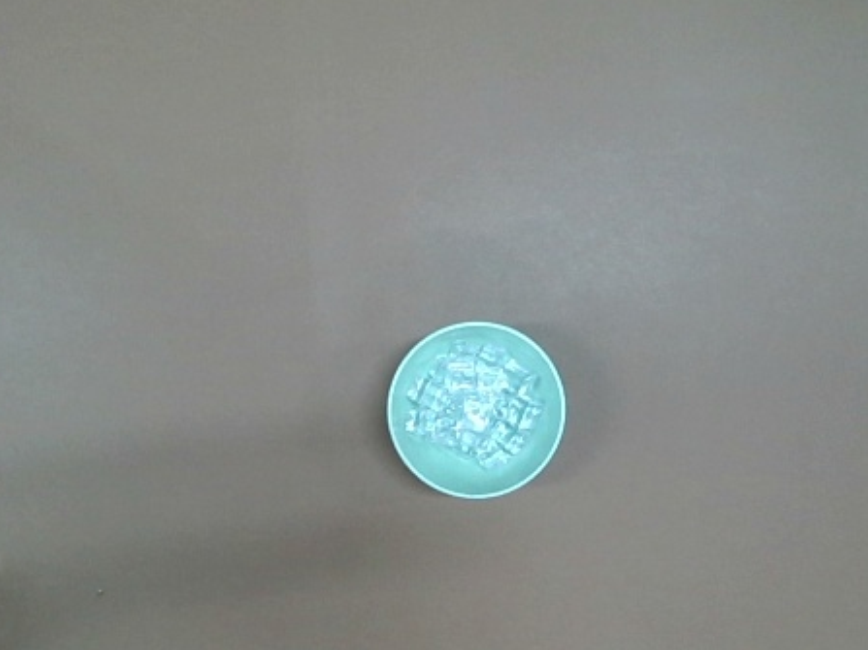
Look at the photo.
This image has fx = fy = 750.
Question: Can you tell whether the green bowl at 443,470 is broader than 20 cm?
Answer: no

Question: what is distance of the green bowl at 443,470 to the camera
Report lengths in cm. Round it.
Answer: ~59 cm

